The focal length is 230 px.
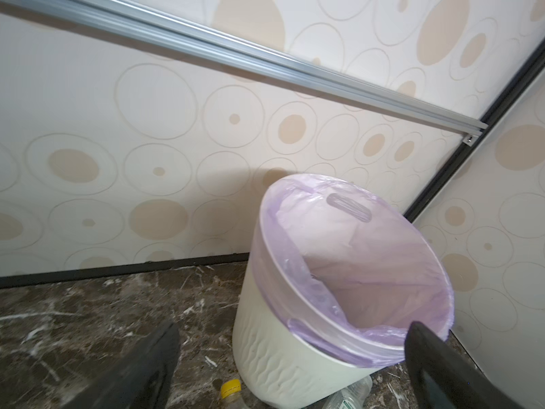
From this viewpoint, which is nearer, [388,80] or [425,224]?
[388,80]

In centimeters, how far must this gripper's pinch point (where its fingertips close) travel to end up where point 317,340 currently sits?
14.9

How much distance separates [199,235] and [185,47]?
0.365 m

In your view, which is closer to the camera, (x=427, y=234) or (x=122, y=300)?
(x=122, y=300)

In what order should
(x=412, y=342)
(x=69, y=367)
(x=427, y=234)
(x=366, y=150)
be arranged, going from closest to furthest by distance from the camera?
1. (x=412, y=342)
2. (x=69, y=367)
3. (x=366, y=150)
4. (x=427, y=234)

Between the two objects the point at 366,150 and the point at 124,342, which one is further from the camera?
the point at 366,150

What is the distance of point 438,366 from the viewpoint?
0.069 meters

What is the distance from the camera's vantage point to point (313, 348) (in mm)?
231

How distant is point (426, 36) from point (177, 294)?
2.158ft

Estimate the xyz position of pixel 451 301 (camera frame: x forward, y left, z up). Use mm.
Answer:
(251, -210, -107)

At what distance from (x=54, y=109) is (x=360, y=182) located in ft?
1.962

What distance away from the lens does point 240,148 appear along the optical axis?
1.430 feet

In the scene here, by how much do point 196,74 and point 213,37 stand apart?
6.4 cm

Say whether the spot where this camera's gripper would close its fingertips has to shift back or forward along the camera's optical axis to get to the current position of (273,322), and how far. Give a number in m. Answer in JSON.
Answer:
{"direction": "forward", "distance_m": 0.162}

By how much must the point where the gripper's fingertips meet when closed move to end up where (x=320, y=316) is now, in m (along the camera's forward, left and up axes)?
(0.104, -0.035, -0.041)

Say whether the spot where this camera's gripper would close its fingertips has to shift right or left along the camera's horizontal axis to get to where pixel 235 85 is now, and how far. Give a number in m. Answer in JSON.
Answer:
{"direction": "left", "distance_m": 0.063}

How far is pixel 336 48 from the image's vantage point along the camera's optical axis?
1.186 ft

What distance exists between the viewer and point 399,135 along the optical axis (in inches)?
20.91

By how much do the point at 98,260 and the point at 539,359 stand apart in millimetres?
1009

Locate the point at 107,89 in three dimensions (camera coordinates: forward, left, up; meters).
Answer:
(0.320, 0.215, 0.141)

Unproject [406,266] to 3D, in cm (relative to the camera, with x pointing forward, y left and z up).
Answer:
(34.1, -21.0, -9.0)

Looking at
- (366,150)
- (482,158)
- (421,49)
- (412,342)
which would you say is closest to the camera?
(412,342)

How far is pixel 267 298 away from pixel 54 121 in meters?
0.352

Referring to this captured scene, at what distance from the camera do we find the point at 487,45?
0.435 meters

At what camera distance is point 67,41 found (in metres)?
0.280

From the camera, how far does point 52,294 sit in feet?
1.411

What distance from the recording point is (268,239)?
0.242 m
